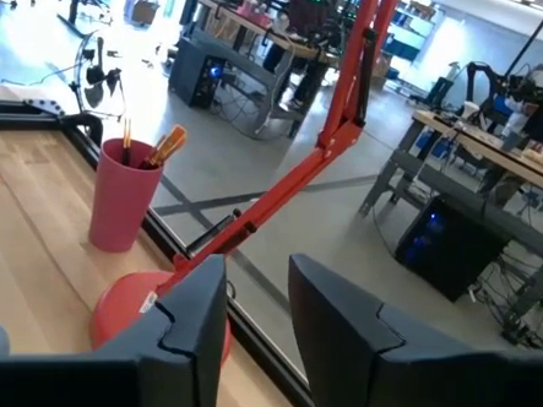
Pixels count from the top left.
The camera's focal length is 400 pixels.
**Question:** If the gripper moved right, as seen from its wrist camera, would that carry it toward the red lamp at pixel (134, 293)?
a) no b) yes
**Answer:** a

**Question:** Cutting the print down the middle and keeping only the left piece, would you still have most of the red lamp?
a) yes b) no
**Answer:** a

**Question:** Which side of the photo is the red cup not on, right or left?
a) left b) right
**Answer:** b

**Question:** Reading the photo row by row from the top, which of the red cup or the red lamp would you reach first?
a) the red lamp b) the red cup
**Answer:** b

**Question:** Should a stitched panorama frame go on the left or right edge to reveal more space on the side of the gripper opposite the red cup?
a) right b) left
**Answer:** a

